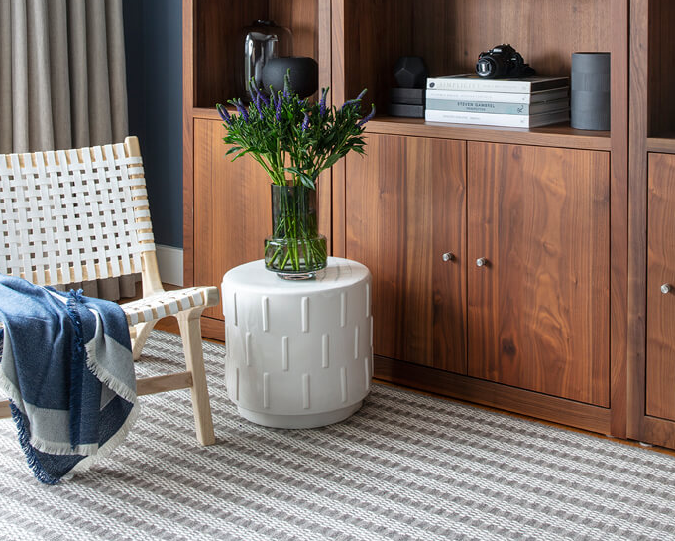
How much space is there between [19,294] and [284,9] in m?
1.45

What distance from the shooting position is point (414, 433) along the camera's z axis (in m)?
2.36

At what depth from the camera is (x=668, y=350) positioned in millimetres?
2166

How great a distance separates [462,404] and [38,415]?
3.59ft

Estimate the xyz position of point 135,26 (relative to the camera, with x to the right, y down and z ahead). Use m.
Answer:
(-0.75, -0.90, 3.56)

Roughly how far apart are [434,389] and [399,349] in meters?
0.15

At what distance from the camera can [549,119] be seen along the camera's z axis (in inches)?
96.7

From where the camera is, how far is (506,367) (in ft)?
8.04

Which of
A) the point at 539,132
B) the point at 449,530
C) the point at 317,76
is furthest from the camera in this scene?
the point at 317,76

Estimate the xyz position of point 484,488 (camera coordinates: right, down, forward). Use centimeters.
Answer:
(32, 47, 207)

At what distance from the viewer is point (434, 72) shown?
2834 millimetres

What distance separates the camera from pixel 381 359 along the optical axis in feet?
8.86

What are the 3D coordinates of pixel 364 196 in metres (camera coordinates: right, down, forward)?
(0.07, -0.20, 2.62)

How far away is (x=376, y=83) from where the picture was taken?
2706 mm

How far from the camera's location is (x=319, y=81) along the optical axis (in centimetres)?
266

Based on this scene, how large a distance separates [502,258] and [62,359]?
108 cm

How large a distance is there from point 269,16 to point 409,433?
4.98 ft

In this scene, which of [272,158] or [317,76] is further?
[317,76]

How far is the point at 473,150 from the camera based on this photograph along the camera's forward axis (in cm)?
240

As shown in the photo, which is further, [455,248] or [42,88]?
[42,88]

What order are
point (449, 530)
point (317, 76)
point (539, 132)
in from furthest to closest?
point (317, 76) → point (539, 132) → point (449, 530)

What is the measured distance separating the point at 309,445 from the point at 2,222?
3.13ft
